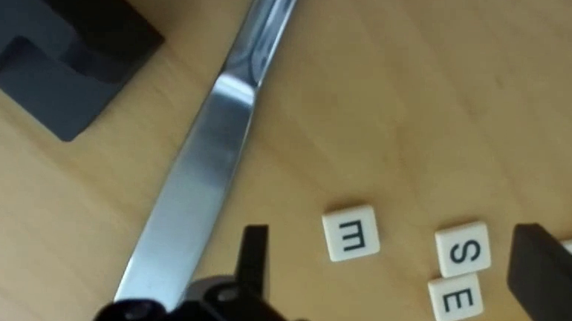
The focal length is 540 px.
Give me the depth of the knife at column 229, row 110. I need it in centimeters. Round it.
Approximately 18 centimetres.
What's the depth of the spot at column 33, row 102 in this frame (centimeters)? Round it.
It's roughly 17 centimetres from the lens.
How far does the knife at column 229, row 110 sit from the spot at column 33, row 102 (centimeters)? Round it.
They're about 6 centimetres apart.
how far apart the spot at column 204, row 176 and the spot at column 316, row 125
I need it in centimeters. Round it.
About 4 centimetres.
need distance the spot at column 376, row 167 to the spot at column 315, row 221
I need it in centimeters. Round it.
About 3 centimetres.
How far would I have to move to get from the spot at column 24, row 316 to the spot at column 479, row 30 in a straight line (centimeters)? Round it.
approx 19 centimetres
Is distance camera to the spot at column 479, row 30 smaller than 10 centimetres? Reply YES or NO.
NO
